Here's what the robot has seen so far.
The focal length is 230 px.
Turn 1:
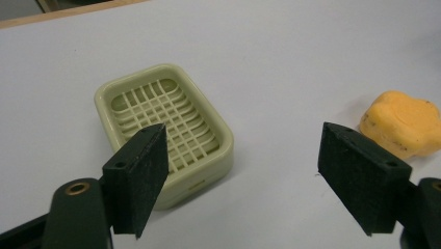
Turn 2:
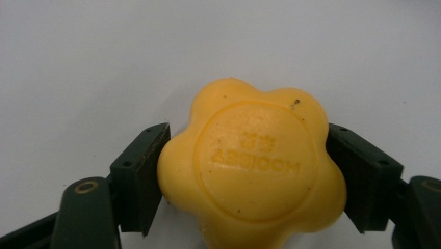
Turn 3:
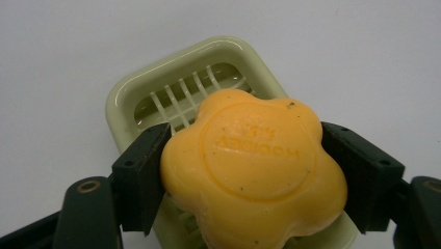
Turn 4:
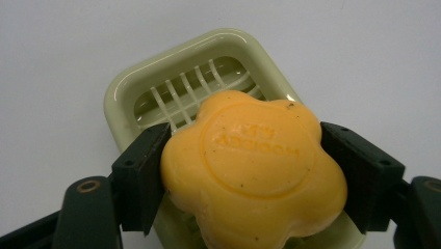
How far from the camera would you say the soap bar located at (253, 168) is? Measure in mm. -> 64 mm
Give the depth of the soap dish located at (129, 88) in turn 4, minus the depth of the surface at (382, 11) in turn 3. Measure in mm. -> -63 mm
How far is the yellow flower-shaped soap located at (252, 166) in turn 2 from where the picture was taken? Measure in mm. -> 63 mm
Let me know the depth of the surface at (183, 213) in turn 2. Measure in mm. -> 101 mm
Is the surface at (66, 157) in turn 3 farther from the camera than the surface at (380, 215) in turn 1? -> yes
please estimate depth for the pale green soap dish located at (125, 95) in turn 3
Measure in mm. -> 112 mm
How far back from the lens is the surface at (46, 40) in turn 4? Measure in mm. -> 148 mm
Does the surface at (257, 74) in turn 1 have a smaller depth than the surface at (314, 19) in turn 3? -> no
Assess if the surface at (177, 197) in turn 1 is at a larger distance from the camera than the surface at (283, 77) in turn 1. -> no
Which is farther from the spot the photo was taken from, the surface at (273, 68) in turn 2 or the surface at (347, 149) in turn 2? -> the surface at (273, 68) in turn 2
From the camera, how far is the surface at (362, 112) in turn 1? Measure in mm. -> 236 mm
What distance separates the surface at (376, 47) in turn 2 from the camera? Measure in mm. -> 120 mm
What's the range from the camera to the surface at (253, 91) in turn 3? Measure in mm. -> 124 mm
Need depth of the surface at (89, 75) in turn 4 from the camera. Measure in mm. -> 142 mm
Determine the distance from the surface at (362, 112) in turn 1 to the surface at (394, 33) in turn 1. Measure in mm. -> 195 mm
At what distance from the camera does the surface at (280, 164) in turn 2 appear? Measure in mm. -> 63 mm
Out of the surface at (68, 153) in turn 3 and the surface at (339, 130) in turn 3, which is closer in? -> the surface at (339, 130) in turn 3
